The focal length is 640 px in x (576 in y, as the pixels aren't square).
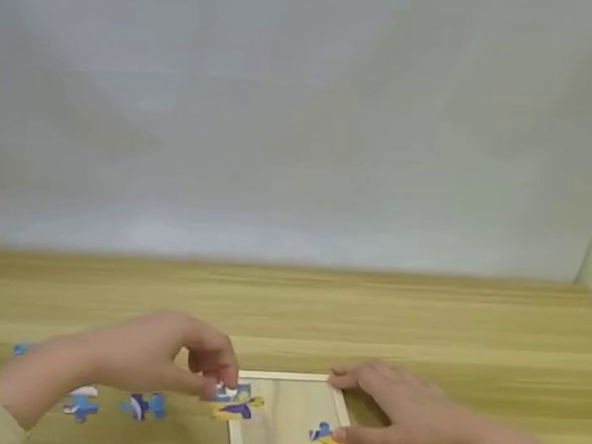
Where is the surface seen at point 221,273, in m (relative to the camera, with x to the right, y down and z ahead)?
(-0.084, 0.065, 0.726)

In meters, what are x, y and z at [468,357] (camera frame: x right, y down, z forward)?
(0.176, 0.158, 0.710)

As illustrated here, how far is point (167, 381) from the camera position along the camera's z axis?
43.8cm

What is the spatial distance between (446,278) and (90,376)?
0.502 metres

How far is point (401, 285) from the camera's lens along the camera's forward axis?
2.537 ft

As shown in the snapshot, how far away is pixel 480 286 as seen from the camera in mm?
800

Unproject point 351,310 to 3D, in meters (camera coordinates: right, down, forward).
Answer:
(0.059, 0.109, 0.730)

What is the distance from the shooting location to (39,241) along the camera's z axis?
0.677 m

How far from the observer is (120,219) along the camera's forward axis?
2.287 feet

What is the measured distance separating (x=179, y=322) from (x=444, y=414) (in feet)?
0.732

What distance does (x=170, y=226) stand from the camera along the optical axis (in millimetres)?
715

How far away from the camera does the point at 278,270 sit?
0.750 metres

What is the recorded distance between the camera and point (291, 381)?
61.7 centimetres

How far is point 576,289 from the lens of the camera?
0.828 m
